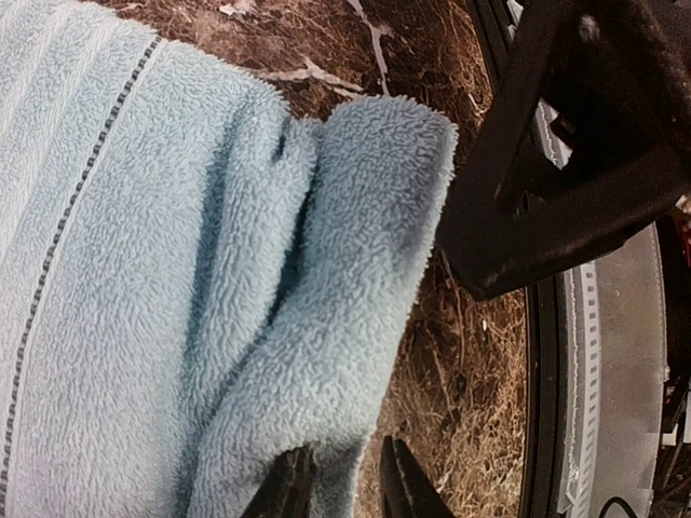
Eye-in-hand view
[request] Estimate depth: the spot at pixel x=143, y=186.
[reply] Somewhere near 8.1 centimeters.
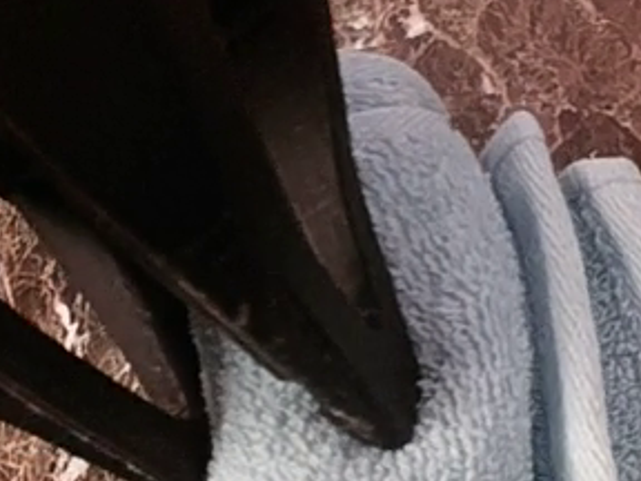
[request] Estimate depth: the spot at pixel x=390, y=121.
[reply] Somewhere near 11.9 centimeters.
